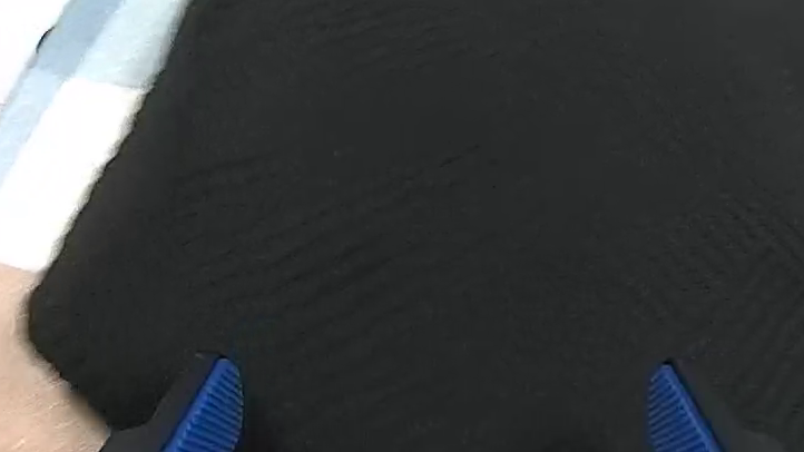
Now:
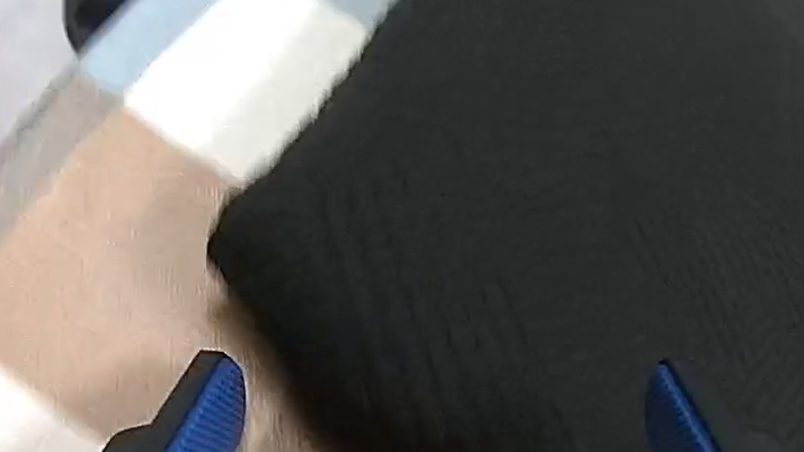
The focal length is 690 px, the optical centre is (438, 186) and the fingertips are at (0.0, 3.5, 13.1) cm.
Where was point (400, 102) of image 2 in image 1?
[191, 158]
